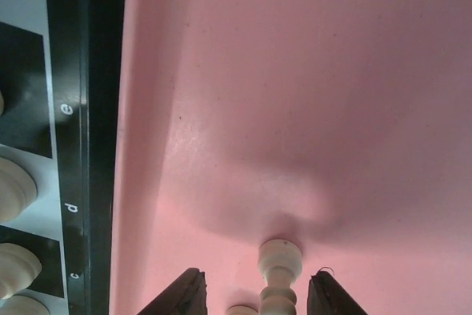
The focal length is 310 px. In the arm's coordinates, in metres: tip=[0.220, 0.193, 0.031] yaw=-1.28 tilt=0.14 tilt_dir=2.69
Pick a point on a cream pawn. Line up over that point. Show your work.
Cream pawn: at (278, 293)
Spot straight below the gripper: (259, 287)
Gap right in the picture ≈ 0.005 m
Gap up in the picture ≈ 0.000 m
Picture right, in the arm's axes = (cos(yaw), sin(yaw)) = (cos(-1.28), sin(-1.28)) = (0.287, -0.958)
Picture up, in the arm's axes = (-sin(yaw), cos(yaw)) = (0.958, 0.287)
Move = gap right × picture right + gap up × picture up = 0.005 × (0.287, -0.958) + 0.000 × (0.958, 0.287) = (0.001, -0.005) m
Goal = tip + move = (0.220, 0.193) + (0.001, -0.005) = (0.221, 0.188) m
Distance to move = √(0.001² + (-0.005)²) = 0.005 m
Lined up already (within 0.02 m)? 0.005 < 0.02, so yes
